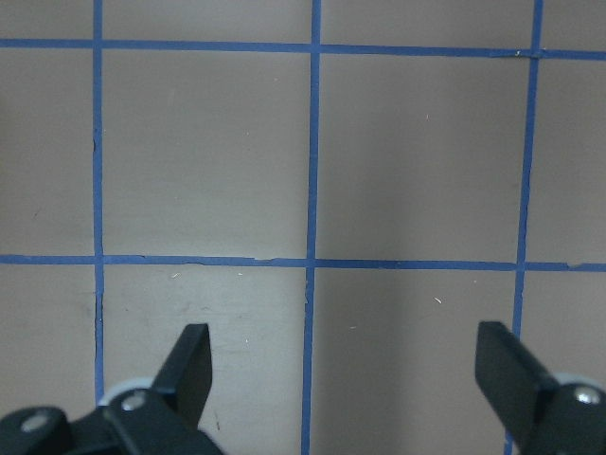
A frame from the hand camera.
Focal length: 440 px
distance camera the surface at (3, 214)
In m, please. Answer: Around 0.496 m.
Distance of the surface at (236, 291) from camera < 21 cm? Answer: No
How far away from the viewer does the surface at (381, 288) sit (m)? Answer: I'd estimate 0.504 m.
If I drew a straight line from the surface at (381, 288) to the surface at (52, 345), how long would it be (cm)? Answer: It's about 38.2 cm.
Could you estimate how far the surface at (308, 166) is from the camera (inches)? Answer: Estimated at 19.5 in.
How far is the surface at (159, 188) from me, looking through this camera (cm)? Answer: I'd estimate 49.6 cm.
